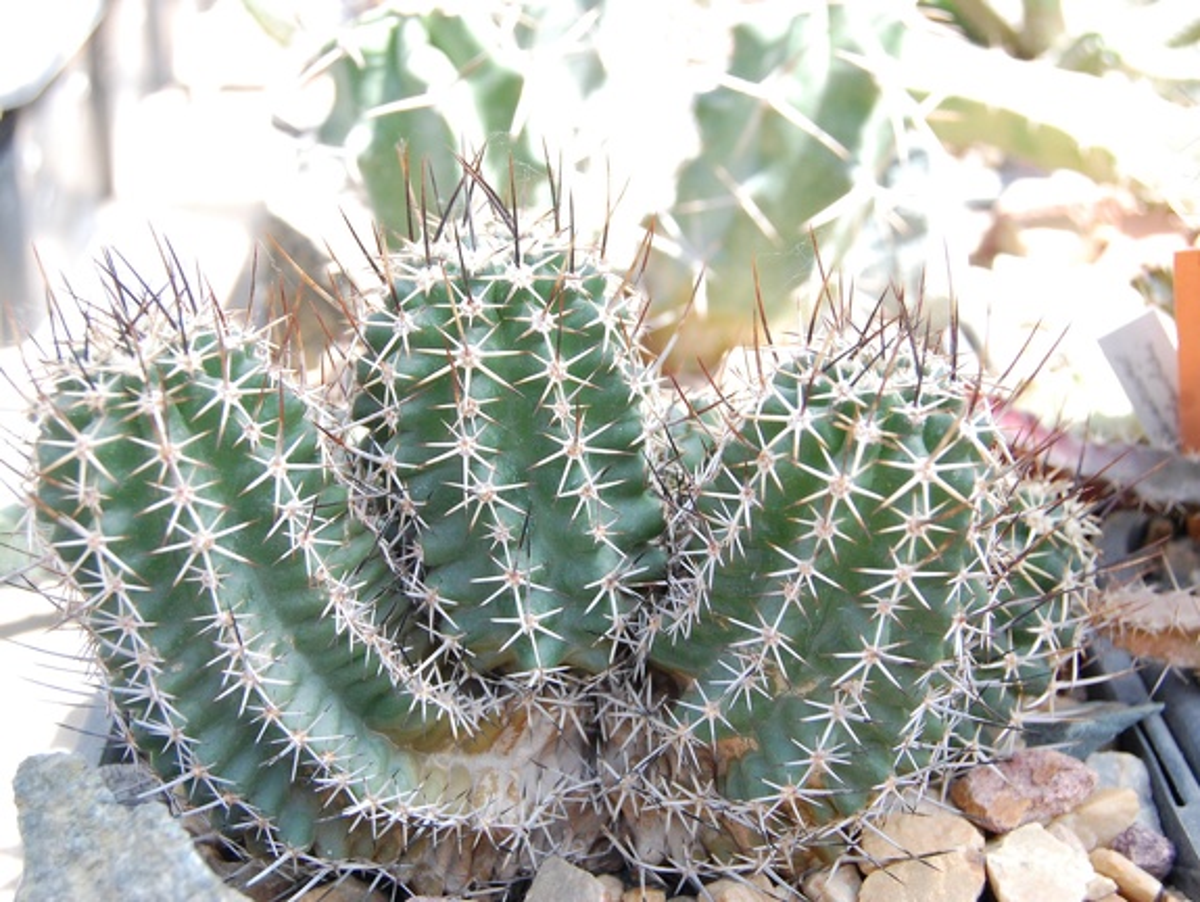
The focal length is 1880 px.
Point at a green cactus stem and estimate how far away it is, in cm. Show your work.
Location: (272, 612)
Edges: (59, 345), (481, 880)
Apparent span = √((481 - 59)² + (880 - 345)²) = 681 px
True span ≈ 9.8 cm
Distance = focal length × true span / apparent span = 1880 × 9.8 / 681 = 27.1 cm
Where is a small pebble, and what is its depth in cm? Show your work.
Location: (1023, 790)
Edges: (954, 802), (1094, 775)
Apparent span = √((1094 - 954)² + (802 - 775)²) = 143 px
True span ≈ 2.4 cm
Distance = focal length × true span / apparent span = 1880 × 2.4 / 143 = 31.6 cm
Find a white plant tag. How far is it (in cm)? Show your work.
Location: (1148, 372)
Edges: (1134, 320), (1167, 445)
Apparent span = √((1167 - 1134)² + (445 - 320)²) = 129 px
True span ≈ 2.6 cm
Distance = focal length × true span / apparent span = 1880 × 2.6 / 129 = 37.9 cm
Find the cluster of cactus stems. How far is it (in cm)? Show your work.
Location: (539, 568)
Edges: (38, 518), (1082, 619)
Apparent span = √((1082 - 38)² + (619 - 518)²) = 1049 px
True span ≈ 15.5 cm
Distance = focal length × true span / apparent span = 1880 × 15.5 / 1049 = 27.8 cm
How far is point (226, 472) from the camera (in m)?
0.27
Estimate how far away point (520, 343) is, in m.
0.28
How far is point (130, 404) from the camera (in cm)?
25.8
